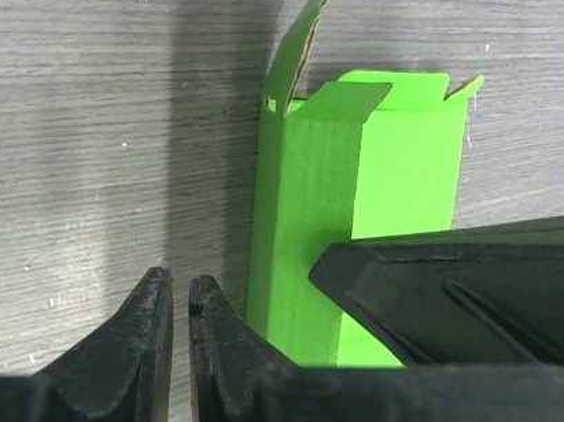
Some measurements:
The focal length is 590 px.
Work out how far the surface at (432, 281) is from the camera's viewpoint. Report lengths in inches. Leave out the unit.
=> 6.2
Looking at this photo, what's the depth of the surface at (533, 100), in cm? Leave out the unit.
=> 38.0
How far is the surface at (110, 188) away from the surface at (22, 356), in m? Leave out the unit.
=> 0.069
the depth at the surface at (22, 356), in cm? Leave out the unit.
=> 20.2
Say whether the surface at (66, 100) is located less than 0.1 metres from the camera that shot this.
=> No.
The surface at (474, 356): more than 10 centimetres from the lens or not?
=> Yes.
